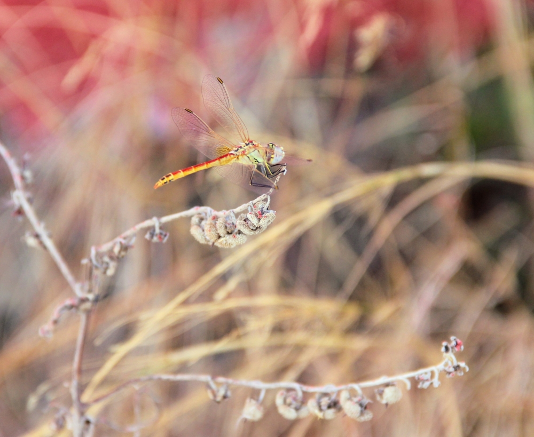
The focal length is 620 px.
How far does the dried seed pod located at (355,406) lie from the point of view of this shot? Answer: I'd say 6.3 in.
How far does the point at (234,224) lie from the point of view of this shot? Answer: I'd say 6.1 in.
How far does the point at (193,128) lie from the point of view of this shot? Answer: I'd say 8.5 in.
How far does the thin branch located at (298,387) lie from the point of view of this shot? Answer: I'd say 6.5 in.
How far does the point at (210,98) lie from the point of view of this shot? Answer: I'd say 8.7 in.
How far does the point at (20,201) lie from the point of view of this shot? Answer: I'd say 7.0 in.
